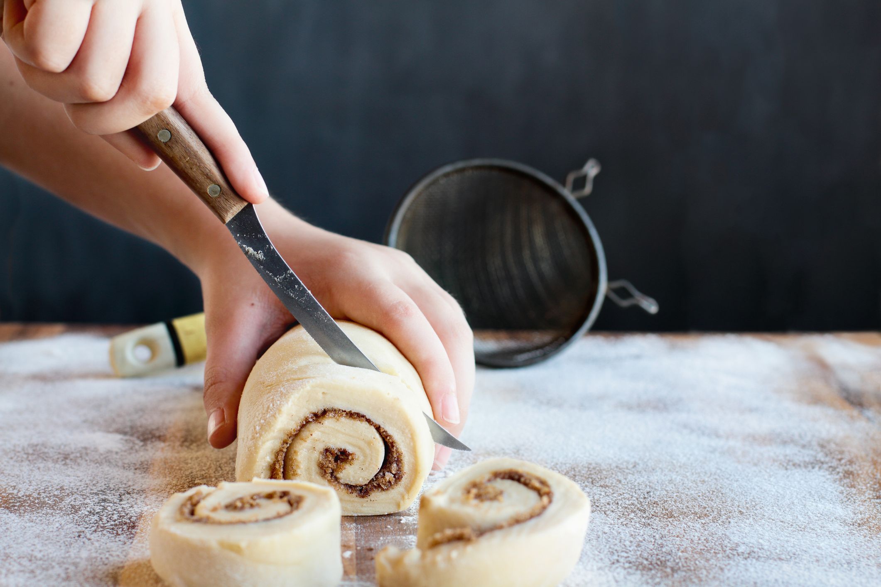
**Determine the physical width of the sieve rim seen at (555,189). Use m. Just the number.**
0.135

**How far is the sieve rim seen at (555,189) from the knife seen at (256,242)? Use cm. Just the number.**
30.3

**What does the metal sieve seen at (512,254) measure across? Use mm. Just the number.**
132

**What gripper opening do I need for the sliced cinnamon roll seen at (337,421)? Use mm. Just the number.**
72

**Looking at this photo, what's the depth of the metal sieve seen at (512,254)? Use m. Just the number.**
0.727

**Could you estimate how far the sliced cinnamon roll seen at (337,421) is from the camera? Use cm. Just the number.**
37.1

